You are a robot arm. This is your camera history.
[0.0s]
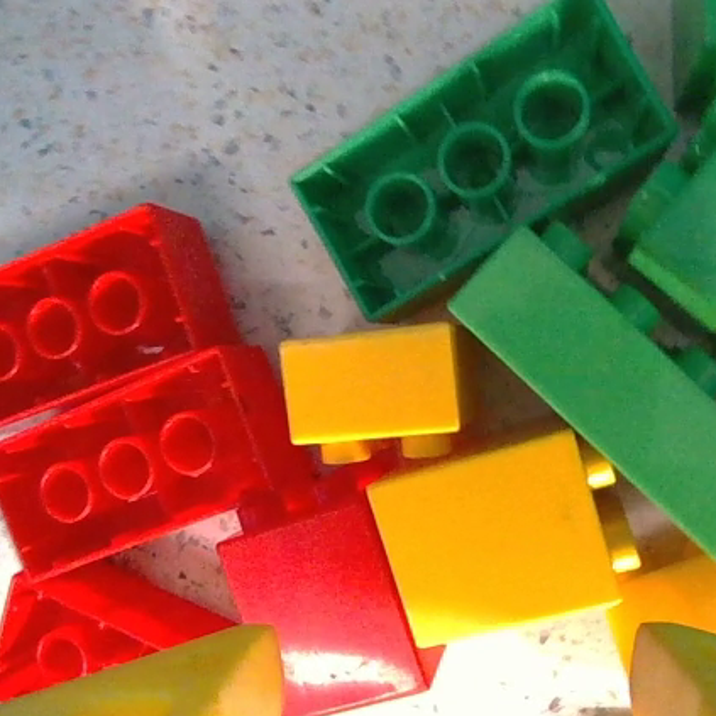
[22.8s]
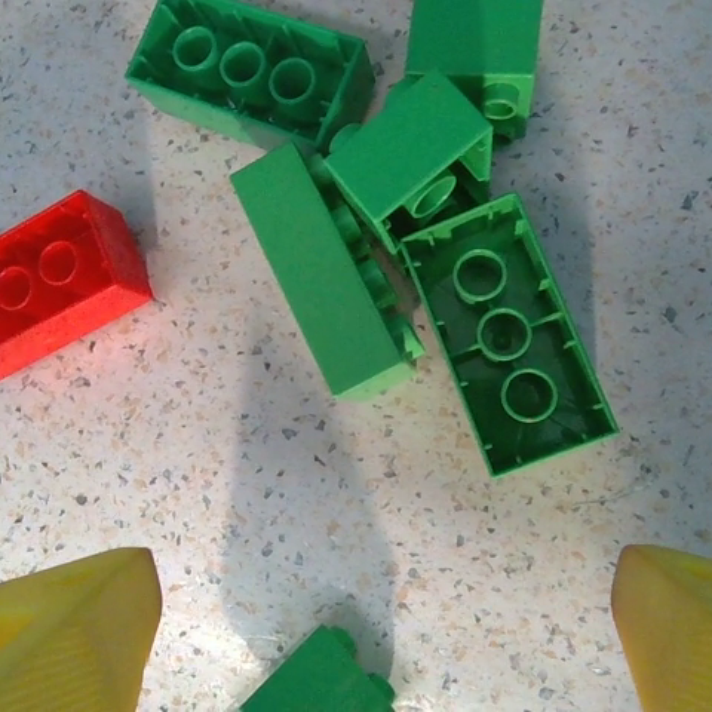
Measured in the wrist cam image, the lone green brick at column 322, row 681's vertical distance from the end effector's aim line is 64 millimeters down.
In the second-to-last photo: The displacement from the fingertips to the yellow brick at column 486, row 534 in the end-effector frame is 6 millimeters right, 2 millimeters up and 27 millimeters forward.
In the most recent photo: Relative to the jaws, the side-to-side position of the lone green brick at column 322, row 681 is 15 millimeters left.
